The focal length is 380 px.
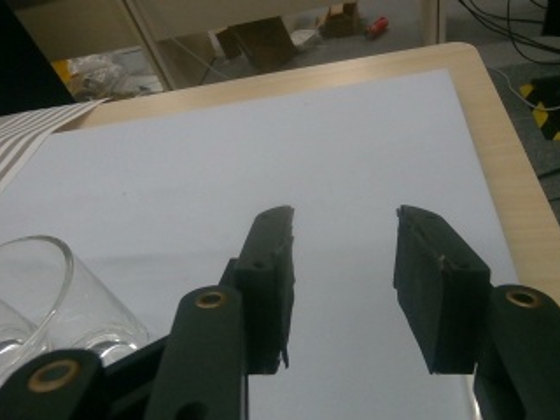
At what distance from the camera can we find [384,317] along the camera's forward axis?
19.6 cm

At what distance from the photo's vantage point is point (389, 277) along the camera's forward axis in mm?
212

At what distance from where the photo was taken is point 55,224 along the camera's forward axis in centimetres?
33.6

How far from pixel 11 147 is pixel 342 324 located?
0.45 meters

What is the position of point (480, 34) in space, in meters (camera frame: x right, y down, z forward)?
(0.911, -0.801, 1.651)

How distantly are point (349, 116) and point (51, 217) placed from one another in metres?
0.27

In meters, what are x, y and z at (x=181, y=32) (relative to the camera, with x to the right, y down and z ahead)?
(-0.420, -0.763, 1.667)

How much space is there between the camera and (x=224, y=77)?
6.680 feet

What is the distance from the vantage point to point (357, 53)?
1854 mm

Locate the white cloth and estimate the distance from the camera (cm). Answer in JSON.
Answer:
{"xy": [308, 149], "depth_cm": 31.0}

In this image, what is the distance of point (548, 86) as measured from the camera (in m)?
1.28

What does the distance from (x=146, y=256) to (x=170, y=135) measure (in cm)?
15.2

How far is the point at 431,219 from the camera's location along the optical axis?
88 mm

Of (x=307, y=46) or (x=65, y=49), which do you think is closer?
(x=65, y=49)

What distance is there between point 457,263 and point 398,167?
0.21 metres

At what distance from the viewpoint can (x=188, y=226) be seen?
287mm

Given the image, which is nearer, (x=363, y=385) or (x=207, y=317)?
(x=207, y=317)

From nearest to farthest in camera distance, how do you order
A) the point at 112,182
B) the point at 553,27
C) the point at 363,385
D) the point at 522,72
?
1. the point at 363,385
2. the point at 112,182
3. the point at 553,27
4. the point at 522,72
